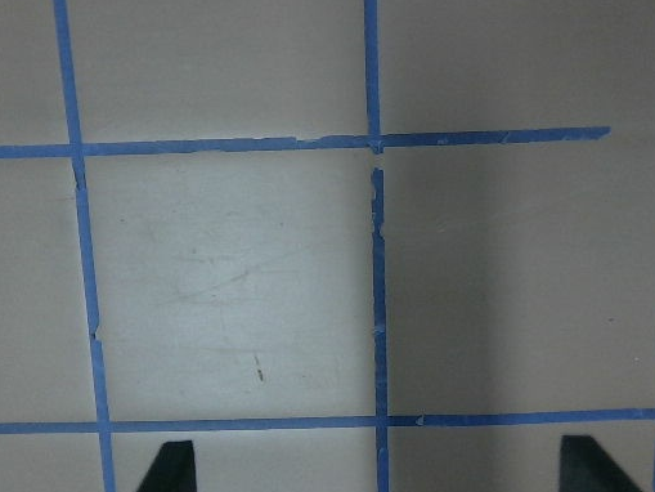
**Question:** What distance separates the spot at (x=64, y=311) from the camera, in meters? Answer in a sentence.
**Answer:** The spot at (x=64, y=311) appears at a camera distance of 0.507 meters.

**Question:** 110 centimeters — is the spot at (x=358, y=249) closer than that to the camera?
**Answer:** Yes.

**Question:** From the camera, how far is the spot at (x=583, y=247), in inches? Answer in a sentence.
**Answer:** The distance between the lens and the spot at (x=583, y=247) is 19.3 inches.

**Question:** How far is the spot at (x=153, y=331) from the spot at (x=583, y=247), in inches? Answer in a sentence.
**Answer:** The direct distance between the spot at (x=153, y=331) and the spot at (x=583, y=247) works out to 14.4 inches.

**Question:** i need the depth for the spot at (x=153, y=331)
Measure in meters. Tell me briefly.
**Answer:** The depth of the spot at (x=153, y=331) is 0.509 meters.

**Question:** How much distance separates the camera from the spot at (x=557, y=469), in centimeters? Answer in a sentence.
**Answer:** The range from the camera to the spot at (x=557, y=469) is 52.6 centimeters.

